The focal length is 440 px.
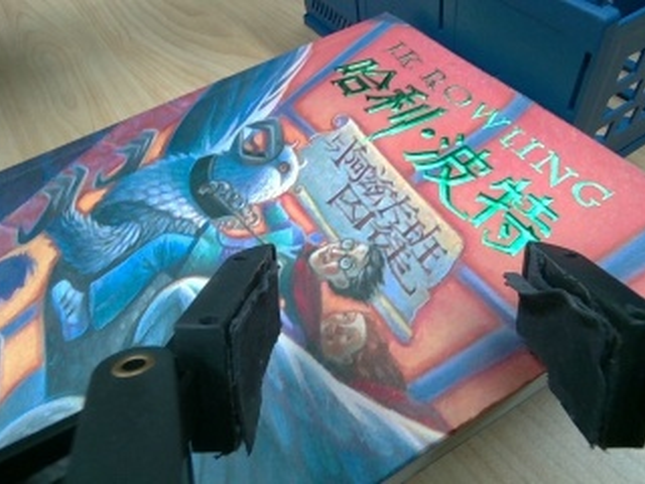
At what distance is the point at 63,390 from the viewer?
9.9 cm

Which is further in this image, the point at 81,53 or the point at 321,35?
the point at 81,53

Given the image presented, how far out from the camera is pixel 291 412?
0.303 feet

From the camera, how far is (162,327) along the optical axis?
0.10 m

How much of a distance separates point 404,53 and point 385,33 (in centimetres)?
1.8

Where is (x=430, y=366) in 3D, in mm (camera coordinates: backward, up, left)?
(-103, -30, -26)

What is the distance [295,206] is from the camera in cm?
13.8

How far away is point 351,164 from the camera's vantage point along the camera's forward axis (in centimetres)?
14.1

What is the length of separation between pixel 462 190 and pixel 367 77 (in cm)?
7.1

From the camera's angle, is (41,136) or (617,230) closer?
(617,230)

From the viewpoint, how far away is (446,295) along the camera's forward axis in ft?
0.37

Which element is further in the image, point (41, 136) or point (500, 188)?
point (41, 136)

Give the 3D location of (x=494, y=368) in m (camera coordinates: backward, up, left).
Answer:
(-0.084, -0.025, -0.034)

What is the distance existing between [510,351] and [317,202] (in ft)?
0.24

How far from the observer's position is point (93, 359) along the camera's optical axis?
0.10m

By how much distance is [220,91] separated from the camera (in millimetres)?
185

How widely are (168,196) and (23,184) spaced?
2.33 inches
